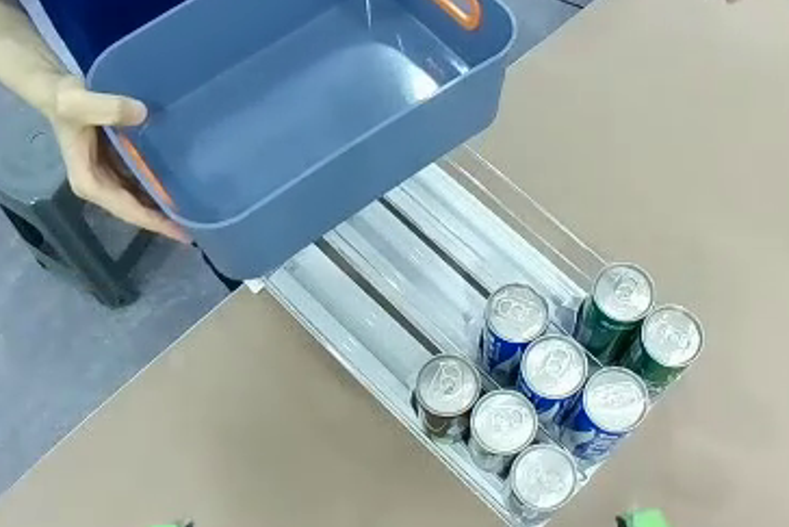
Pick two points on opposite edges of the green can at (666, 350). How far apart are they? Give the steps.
Actual size ≈ 4.7 cm
Edge pixels: (642, 325), (683, 367)
Size in the image = √((683 - 642)² + (367 - 325)²) = 59 px
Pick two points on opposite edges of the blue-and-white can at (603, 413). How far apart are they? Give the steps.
Actual size ≈ 4.6 cm
Edge pixels: (583, 394), (625, 435)
Size in the image = √((625 - 583)² + (435 - 394)²) = 59 px
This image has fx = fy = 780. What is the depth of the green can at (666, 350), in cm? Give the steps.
Depth = focal length × actual size / size in the image = 780 × 4.7 / 59 = 62.1 cm
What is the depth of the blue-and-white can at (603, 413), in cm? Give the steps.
Depth = focal length × actual size / size in the image = 780 × 4.6 / 59 = 60.8 cm
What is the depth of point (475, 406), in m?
0.602
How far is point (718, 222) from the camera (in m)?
0.784
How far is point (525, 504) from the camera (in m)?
0.573
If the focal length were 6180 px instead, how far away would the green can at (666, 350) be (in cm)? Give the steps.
Depth = focal length × actual size / size in the image = 6180 × 4.7 / 59 = 492.3 cm
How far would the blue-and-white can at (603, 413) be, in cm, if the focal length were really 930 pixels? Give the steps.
Depth = focal length × actual size / size in the image = 930 × 4.6 / 59 = 72.5 cm
